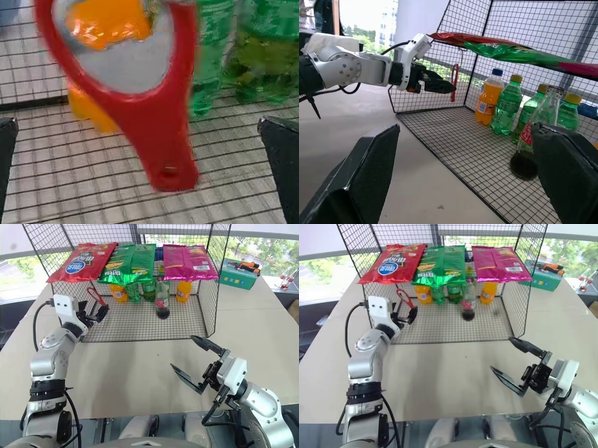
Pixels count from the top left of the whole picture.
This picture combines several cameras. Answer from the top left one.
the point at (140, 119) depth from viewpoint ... 11.7 cm
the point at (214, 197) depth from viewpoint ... 23.4 cm
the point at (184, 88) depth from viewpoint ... 11.1 cm
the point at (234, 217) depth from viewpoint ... 22.2 cm
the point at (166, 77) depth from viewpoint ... 10.7 cm
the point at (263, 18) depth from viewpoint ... 26.3 cm
